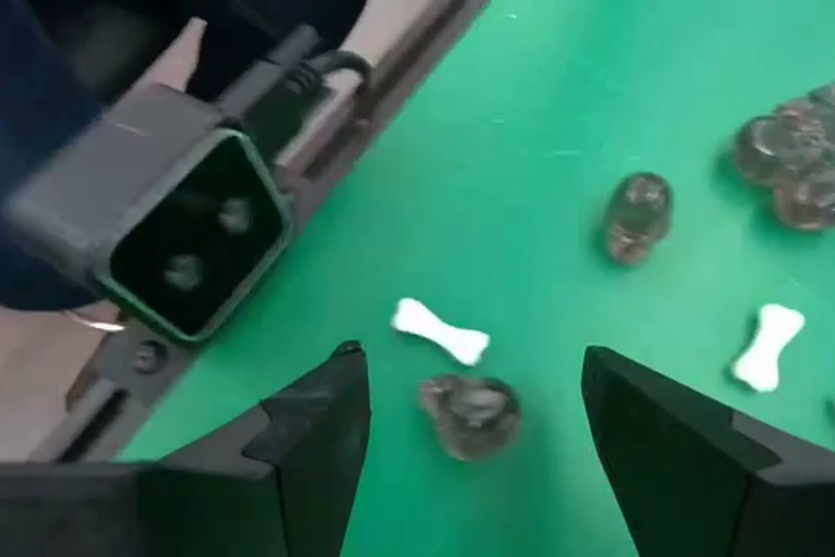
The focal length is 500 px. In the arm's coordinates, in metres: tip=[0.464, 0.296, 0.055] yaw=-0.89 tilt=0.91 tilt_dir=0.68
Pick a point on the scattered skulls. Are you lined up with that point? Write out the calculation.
Scattered skulls: pixel (470, 415)
Going straight down, the gripper lands at: (476, 396)
Error right in the picture ≈ -0.002 m
Error up in the picture ≈ -0.005 m
Picture right, in the arm's axes = (cos(yaw), sin(yaw)) = (cos(-0.89), sin(-0.89)) = (0.629, -0.777)
Picture up, in the arm's axes = (-sin(yaw), cos(yaw)) = (0.777, 0.629)
Move = error right · picture right + error up · picture up = -0.002 · (0.629, -0.777) + (-0.005) · (0.777, 0.629) = (-0.005, -0.002) m
Goal = tip + move = (0.464, 0.296) + (-0.005, -0.002) = (0.459, 0.294) m
Length of the move = √((-0.005)² + (-0.002)²) = 0.005 m
Lined up (within 0.02 m)? 0.005 < 0.02, so yes
